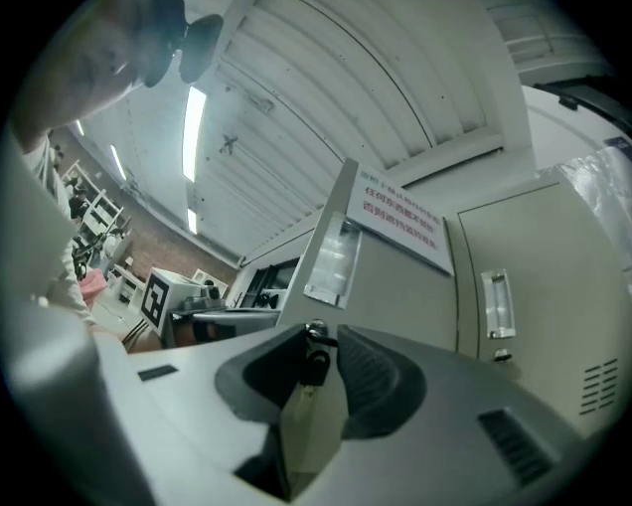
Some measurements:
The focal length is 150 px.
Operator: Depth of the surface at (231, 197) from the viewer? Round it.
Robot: roughly 2.2 metres
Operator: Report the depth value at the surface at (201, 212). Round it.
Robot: roughly 3.0 metres
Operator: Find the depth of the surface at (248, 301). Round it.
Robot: roughly 3.4 metres
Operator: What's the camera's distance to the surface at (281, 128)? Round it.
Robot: roughly 1.1 metres
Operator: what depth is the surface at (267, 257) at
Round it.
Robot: roughly 3.2 metres
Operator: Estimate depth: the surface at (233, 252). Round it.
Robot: roughly 4.5 metres
